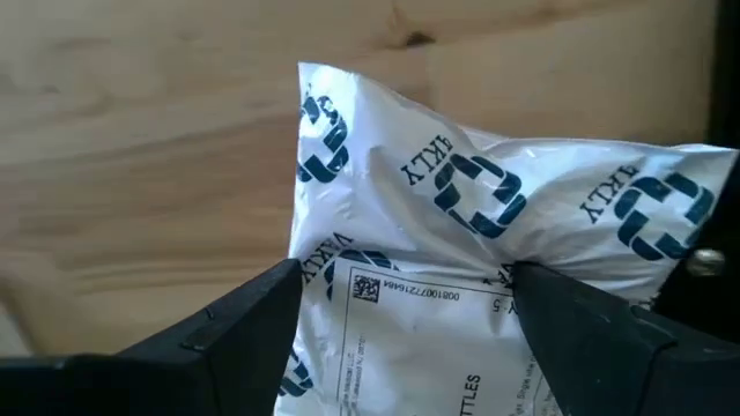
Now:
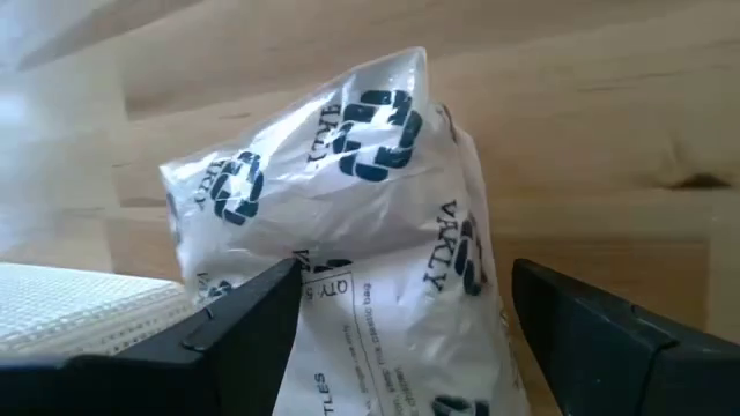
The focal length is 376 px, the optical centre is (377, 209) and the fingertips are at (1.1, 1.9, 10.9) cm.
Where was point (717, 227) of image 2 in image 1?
[433, 75]
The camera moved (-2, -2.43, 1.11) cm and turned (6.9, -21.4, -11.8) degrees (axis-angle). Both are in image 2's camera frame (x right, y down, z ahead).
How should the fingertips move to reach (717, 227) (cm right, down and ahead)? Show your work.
Match in image 1: (433, 75)
Lens distortion: small
Corrected for the turn = (433, 75) rotated by (-6.9, 21.4, 11.8) degrees = (613, 140)
Disparity in x = 613 − 717 = -104 px
Pixels from centre = 613 − 377 = 236 px
Depth = (focal length × move right − pixels from centre × move ahead) ÷ disparity = (376 × (-2) − 236 × 1.11) ÷ (-104) = (-752 − 261.96) ÷ (-104) = -1013.96 ÷ (-104) = 9.7 cm
Right of the camera = (x − centre x) × depth ÷ focal length = (717 − 377) × 9.7 ÷ 376 = 8.8 cm
Down from the camera = (y − centre y) × depth ÷ focal length = (227 − 209) × 9.7 ÷ 376 = 0.5 cm
From the fingertips = (right, down, depth) − fingertips = (8.8, 0.5, 9.7) − (1.1, 1.9, 10.9) = (7.7, -1.4, -1.2) cm
Between the fingers? no
